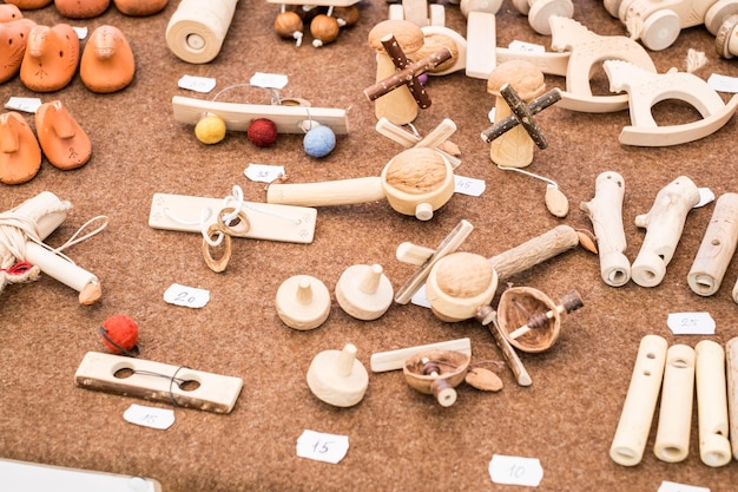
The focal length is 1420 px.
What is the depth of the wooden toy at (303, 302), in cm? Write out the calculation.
Opposite edges: (274, 302), (331, 302)
Real size ~ 3.1 cm
Size in the image = 331 - 274 = 57 px
Depth = focal length * real size / size in the image = 1420 * 3.1 / 57 = 77.2 cm
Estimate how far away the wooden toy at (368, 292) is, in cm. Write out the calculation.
Opposite edges: (334, 292), (394, 292)
Real size ~ 3.2 cm
Size in the image = 394 - 334 = 60 px
Depth = focal length * real size / size in the image = 1420 * 3.2 / 60 = 75.7 cm
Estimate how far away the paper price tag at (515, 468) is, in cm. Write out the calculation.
Opposite edges: (487, 468), (543, 473)
Real size ~ 2.8 cm
Size in the image = sqrt((543 - 487)**2 + (473 - 468)**2) = 56 px
Depth = focal length * real size / size in the image = 1420 * 2.8 / 56 = 71.0 cm
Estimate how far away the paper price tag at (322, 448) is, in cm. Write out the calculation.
Opposite edges: (296, 441), (348, 449)
Real size ~ 2.7 cm
Size in the image = sqrt((348 - 296)**2 + (449 - 441)**2) = 53 px
Depth = focal length * real size / size in the image = 1420 * 2.7 / 53 = 72.3 cm
